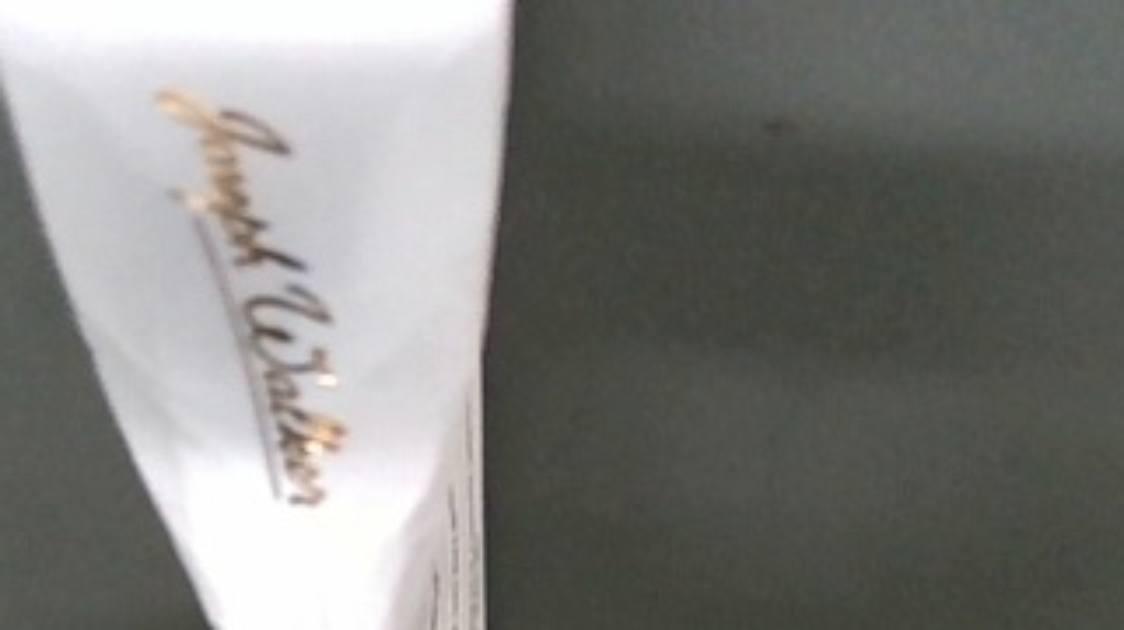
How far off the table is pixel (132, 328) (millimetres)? 81 millimeters
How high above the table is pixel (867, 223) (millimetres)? 0 millimeters
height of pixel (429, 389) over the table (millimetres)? 79 millimeters
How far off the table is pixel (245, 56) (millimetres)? 84 millimeters
